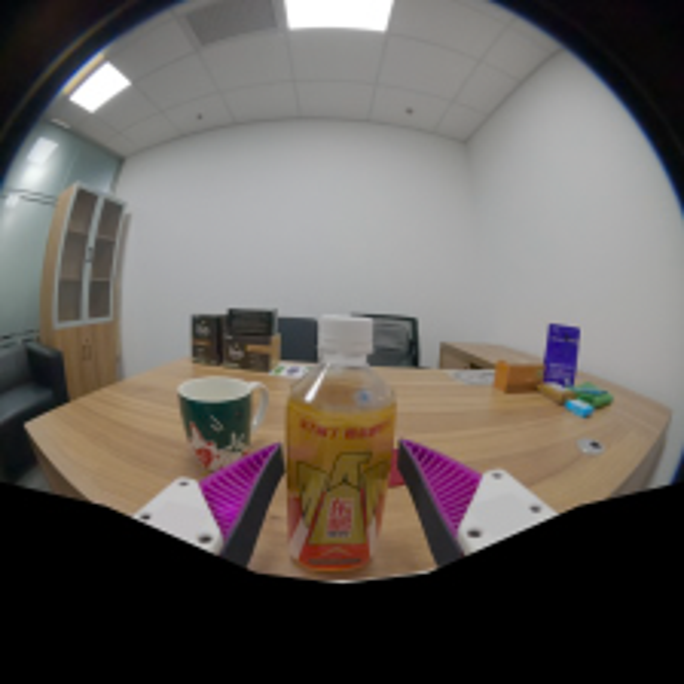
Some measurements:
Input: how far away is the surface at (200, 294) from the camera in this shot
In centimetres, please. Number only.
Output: 182.8
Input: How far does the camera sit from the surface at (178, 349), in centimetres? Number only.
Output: 186.9
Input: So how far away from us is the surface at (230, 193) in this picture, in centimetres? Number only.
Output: 173.6
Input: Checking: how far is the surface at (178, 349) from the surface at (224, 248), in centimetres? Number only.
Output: 88.7
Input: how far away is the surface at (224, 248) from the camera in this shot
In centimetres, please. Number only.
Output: 179.6
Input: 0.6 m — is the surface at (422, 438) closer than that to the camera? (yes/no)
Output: yes
